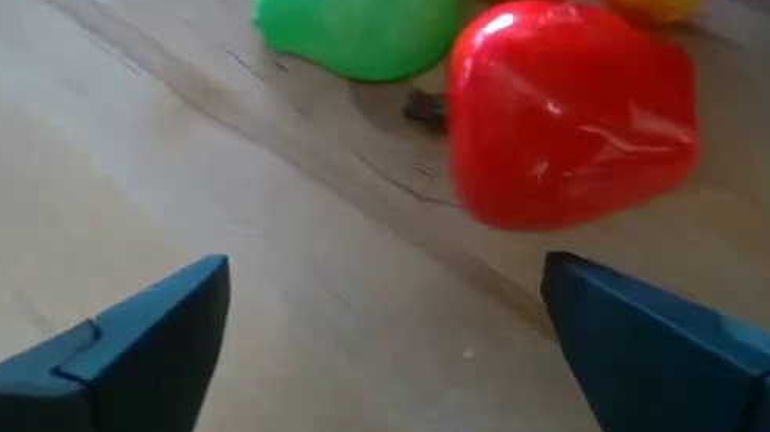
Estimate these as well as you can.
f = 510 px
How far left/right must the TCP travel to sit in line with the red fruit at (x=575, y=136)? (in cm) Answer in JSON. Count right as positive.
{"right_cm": 3.6}

